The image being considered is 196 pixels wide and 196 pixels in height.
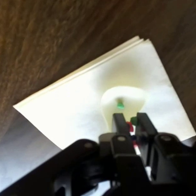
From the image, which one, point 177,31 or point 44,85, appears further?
point 44,85

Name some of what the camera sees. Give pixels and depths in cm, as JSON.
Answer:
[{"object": "white spoon", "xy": [125, 92], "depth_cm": 19.5}, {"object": "folded white napkin", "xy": [69, 115], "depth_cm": 21.1}]

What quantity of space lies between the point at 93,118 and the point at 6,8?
11.5cm

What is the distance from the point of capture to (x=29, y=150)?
0.245 metres

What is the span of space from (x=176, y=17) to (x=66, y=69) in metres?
0.085

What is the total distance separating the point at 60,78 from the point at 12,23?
5.3 centimetres

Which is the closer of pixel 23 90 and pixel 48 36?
pixel 48 36

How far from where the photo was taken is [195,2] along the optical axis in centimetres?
15.1

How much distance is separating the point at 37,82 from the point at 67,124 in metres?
0.053

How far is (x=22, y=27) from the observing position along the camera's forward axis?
0.155 meters

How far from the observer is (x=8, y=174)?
0.275m

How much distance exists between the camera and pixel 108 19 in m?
0.154

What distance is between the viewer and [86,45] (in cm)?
16.6

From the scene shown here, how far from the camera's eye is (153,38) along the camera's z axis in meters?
0.165

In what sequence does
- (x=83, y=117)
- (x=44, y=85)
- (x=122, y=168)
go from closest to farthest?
(x=122, y=168)
(x=44, y=85)
(x=83, y=117)

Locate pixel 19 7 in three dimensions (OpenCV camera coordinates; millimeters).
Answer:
(-49, -57, 147)

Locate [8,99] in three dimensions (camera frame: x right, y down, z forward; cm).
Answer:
(-7.6, 0.1, 19.7)

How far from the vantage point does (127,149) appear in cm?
11.7
